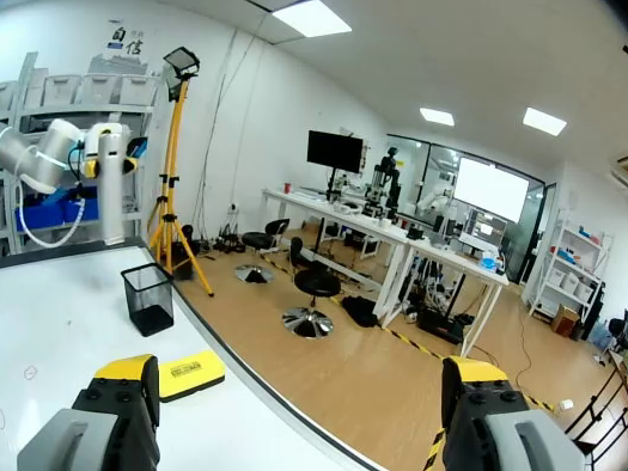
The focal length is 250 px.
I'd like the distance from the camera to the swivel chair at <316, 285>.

1564 mm.

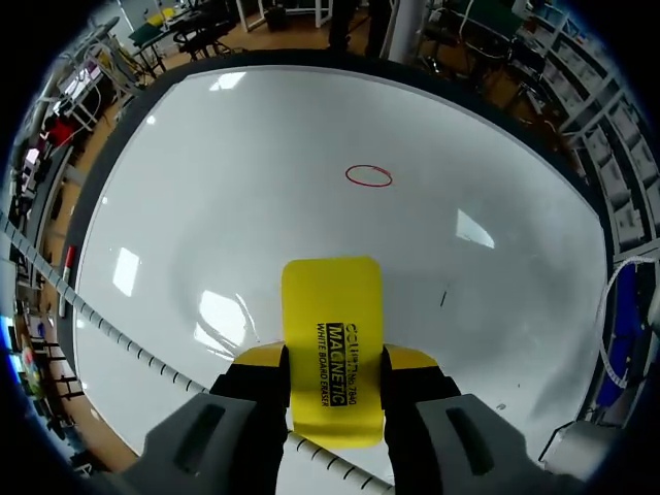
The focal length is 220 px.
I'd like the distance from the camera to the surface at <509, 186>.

174 mm.

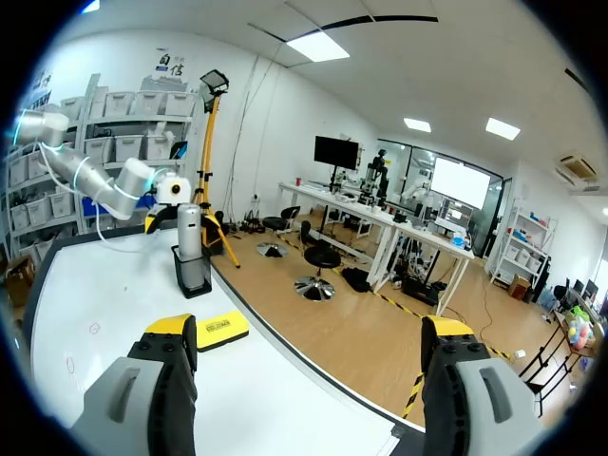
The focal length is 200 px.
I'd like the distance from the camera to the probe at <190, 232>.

360 mm.

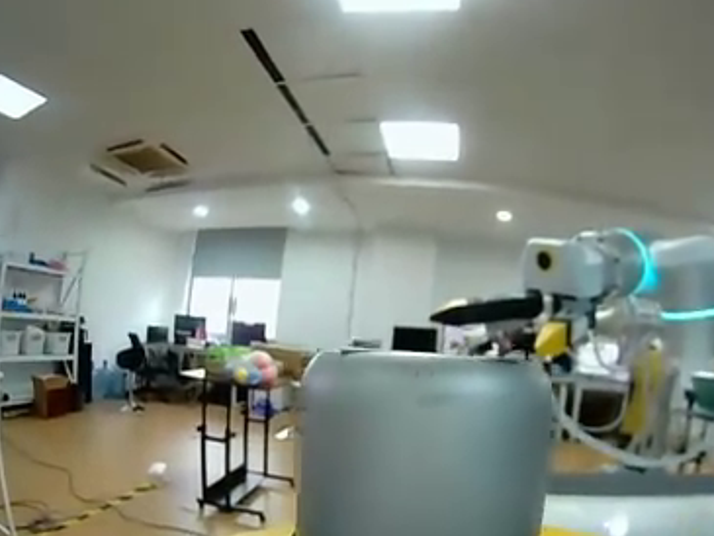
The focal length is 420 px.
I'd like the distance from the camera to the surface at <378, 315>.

4773 mm.

